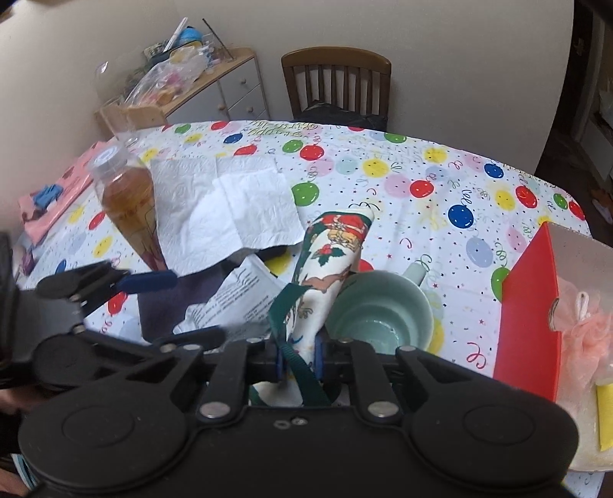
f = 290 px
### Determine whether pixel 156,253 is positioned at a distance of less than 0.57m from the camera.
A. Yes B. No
A

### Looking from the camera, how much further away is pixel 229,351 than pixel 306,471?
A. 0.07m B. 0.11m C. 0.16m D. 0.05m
D

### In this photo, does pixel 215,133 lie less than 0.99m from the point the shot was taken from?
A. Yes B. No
A

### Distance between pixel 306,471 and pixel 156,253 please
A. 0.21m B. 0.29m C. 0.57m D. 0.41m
B

